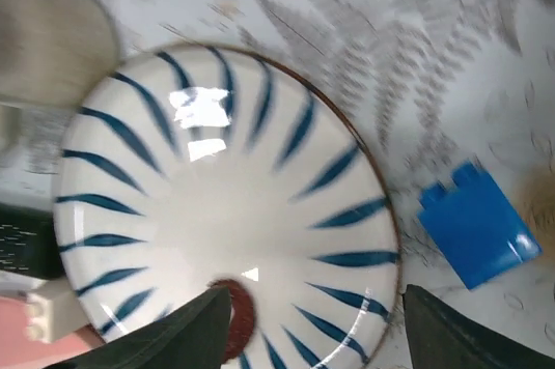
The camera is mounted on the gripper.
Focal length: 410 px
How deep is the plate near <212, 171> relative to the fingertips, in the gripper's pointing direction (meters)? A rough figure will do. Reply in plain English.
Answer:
The remaining forward travel before the fingers are even with the plate near <212, 171> is 0.09 m.
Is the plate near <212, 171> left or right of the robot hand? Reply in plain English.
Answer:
In this image, the plate near <212, 171> sits on the gripper's left.
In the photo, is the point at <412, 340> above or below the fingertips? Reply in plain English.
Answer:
The point at <412, 340> appears below the fingertips in the photo.
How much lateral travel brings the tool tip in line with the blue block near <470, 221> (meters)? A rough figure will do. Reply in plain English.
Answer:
The left/right gap between the gripper fingers and the blue block near <470, 221> measures 0.06 m to the right.
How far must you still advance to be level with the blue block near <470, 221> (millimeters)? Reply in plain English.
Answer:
The remaining forward travel before the fingers are even with the blue block near <470, 221> is 27 mm.
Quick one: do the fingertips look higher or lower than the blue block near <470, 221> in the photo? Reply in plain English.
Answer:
The fingertips are lower in the photo.
